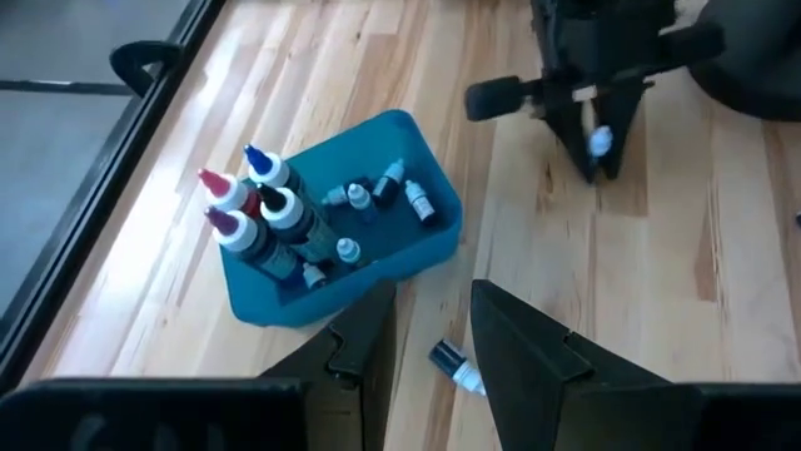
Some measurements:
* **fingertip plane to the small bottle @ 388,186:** 0.264 metres
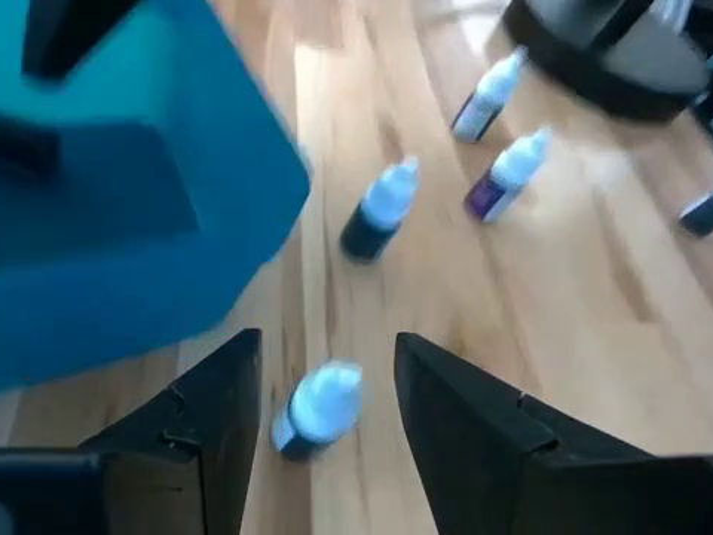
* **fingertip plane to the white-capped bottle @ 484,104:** 0.170 metres
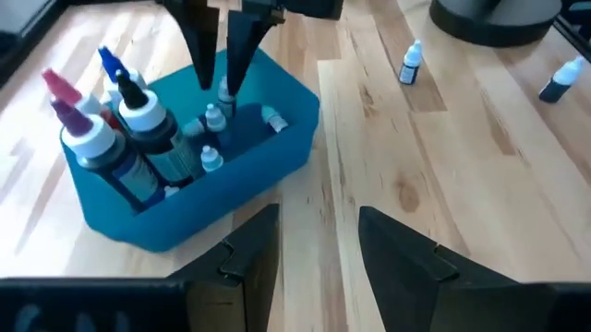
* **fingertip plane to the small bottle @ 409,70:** 0.248 metres
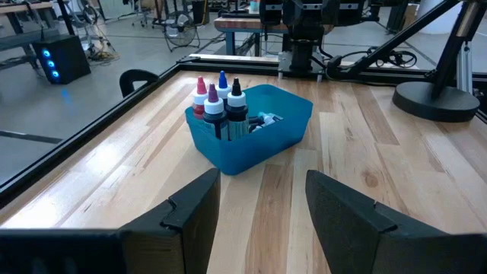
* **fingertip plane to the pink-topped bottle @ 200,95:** 0.271 metres
